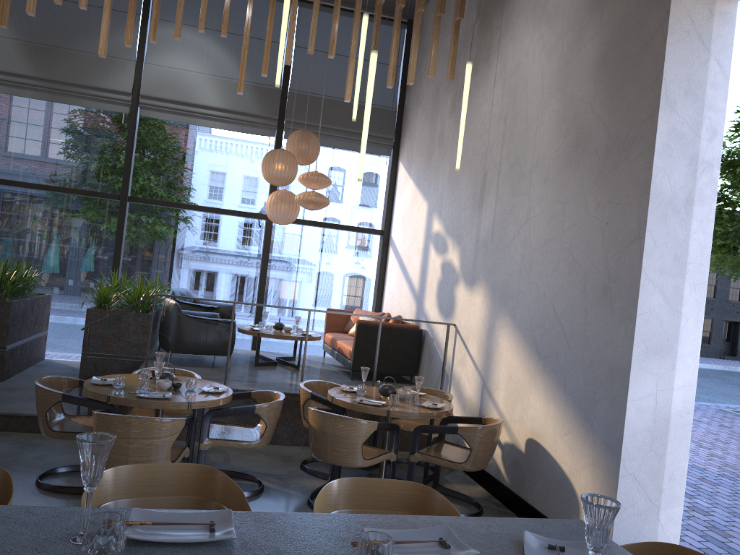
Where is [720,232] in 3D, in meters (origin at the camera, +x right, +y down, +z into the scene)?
(6.58, -0.85, 12.04)

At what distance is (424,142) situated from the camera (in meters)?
8.78

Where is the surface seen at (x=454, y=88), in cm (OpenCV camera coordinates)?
(103, -231, 784)

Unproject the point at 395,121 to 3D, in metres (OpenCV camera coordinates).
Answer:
(0.40, -2.44, 10.00)

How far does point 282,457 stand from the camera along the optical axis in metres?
6.04

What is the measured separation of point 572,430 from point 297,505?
211 cm

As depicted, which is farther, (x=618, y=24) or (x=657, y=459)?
(x=618, y=24)

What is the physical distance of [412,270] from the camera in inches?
341

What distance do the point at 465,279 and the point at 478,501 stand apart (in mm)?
2404

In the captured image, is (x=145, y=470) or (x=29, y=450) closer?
(x=145, y=470)

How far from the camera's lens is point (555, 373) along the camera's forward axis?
487cm

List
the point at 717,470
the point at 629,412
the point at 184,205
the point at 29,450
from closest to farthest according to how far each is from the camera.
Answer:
the point at 629,412
the point at 29,450
the point at 717,470
the point at 184,205

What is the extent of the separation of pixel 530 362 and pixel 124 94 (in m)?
6.93

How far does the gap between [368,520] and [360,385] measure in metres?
3.90

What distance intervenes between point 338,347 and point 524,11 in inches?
181

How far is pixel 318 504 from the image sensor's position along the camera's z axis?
2.10 metres

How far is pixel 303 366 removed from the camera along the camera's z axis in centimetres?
656

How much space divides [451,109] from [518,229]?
2.69 meters

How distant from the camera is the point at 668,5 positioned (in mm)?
4066

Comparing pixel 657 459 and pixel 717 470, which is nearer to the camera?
pixel 657 459

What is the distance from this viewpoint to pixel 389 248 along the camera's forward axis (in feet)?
32.5

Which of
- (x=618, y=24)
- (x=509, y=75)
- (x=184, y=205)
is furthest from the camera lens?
(x=184, y=205)

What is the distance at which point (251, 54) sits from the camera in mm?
9478
